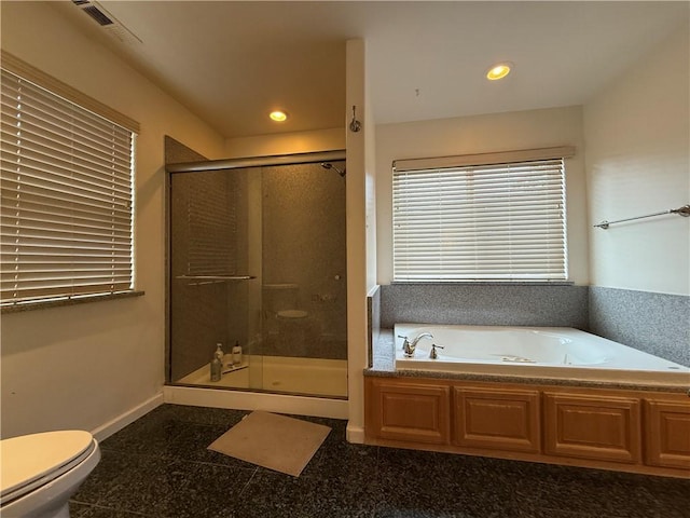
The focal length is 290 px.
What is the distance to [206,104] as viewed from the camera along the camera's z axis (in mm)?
2455

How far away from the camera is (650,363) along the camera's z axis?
5.32ft

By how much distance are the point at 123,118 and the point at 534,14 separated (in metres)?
2.55

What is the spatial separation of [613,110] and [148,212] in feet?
11.6

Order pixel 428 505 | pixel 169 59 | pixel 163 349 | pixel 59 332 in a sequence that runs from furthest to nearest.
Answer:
pixel 163 349, pixel 169 59, pixel 59 332, pixel 428 505

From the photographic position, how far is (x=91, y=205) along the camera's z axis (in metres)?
1.73

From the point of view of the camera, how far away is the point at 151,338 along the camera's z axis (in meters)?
2.17

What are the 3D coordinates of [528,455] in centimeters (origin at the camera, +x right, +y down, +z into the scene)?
(102, 109, 160)

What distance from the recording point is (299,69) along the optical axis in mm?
2012

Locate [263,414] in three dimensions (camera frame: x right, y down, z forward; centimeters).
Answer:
(-59, 113, 209)

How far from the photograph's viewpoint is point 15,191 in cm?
138

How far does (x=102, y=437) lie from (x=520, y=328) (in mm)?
3066

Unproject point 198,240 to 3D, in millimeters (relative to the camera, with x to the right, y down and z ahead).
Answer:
(-1311, -169, 2578)

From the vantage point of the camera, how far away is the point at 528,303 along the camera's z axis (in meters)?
2.49

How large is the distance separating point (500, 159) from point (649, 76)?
945 mm

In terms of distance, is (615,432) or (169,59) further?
(169,59)

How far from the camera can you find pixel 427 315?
263cm

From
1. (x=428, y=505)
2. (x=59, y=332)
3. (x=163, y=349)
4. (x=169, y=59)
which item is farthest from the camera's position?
(x=163, y=349)

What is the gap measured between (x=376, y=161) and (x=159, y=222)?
1.94 m

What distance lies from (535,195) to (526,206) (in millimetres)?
115

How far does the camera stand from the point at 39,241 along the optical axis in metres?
1.48

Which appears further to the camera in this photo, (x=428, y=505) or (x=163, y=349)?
(x=163, y=349)

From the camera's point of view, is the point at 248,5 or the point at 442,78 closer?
the point at 248,5
